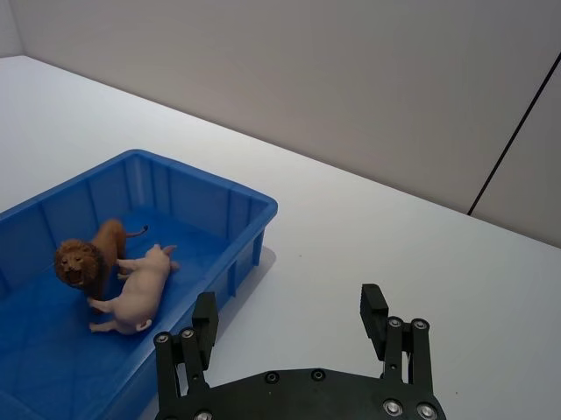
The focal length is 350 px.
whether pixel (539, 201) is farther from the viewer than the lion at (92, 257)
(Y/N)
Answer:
Y
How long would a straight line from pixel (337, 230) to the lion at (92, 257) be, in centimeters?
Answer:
Roughly 27.3 centimeters
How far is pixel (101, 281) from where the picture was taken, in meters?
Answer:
Roughly 0.273 meters
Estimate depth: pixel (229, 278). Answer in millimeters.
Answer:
Roughly 299 millimeters
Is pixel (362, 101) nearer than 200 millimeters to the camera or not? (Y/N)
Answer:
N
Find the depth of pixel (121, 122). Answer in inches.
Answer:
Roughly 22.7 inches
